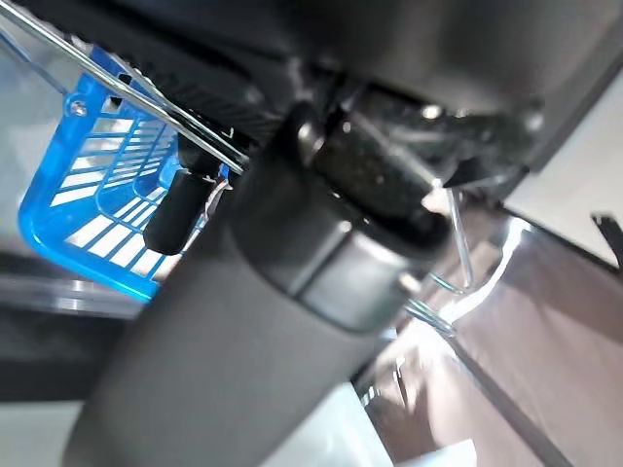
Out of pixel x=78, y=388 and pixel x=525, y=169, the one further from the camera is pixel x=525, y=169.
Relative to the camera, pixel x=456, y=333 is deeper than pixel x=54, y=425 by 46.5 cm.
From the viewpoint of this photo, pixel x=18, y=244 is 52.6 cm away.
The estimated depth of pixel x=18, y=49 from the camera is 40.4 cm.
